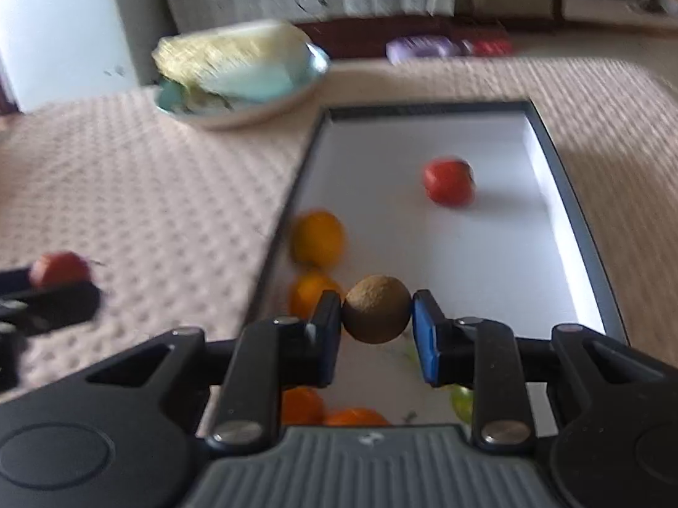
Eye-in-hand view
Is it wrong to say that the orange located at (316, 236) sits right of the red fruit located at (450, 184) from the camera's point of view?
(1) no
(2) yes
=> 2
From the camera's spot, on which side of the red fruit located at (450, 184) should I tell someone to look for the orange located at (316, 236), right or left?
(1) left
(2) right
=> 1
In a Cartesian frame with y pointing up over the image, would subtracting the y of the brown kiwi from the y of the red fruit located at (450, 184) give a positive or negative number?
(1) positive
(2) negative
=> 1
